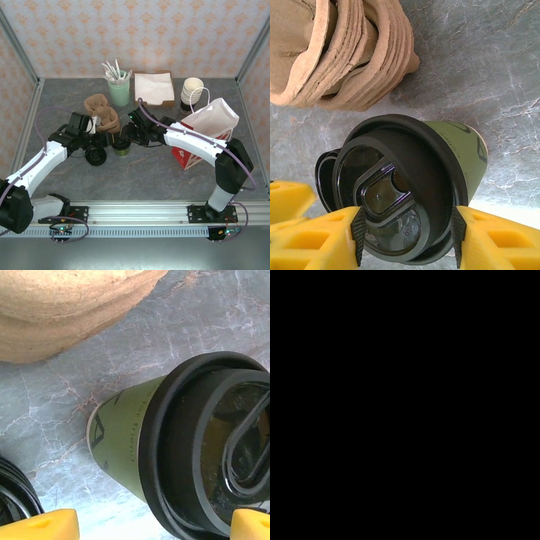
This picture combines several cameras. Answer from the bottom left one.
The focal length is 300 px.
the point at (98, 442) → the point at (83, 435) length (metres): 0.038
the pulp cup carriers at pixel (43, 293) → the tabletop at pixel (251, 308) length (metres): 0.272
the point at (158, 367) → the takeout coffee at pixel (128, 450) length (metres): 0.123
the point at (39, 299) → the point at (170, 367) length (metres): 0.175
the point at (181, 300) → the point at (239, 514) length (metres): 0.211
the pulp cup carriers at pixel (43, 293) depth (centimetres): 8.1
